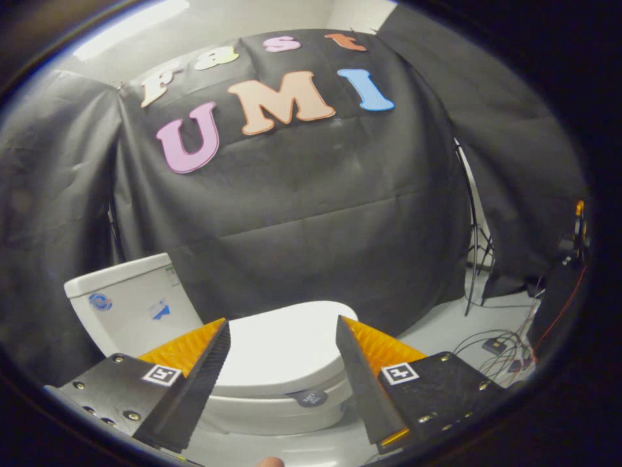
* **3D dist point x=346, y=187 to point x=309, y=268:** 34.8 centimetres
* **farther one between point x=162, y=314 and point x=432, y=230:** point x=432, y=230
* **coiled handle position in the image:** not found
